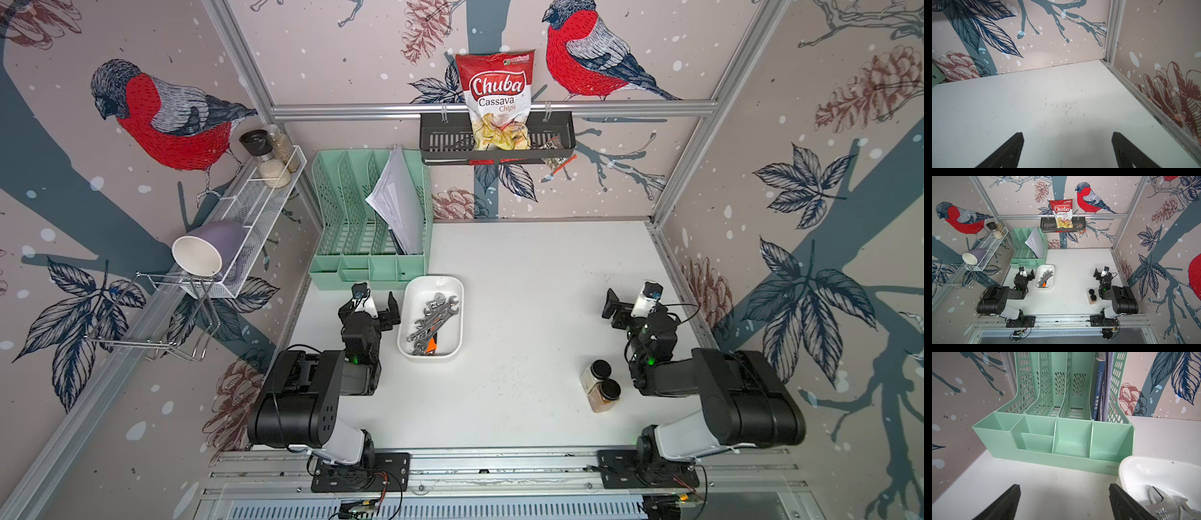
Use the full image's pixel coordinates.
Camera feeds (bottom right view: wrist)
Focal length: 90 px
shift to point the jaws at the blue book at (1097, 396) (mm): right by 64 and up by 67
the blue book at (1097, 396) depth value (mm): 188
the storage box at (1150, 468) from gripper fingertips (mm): 185
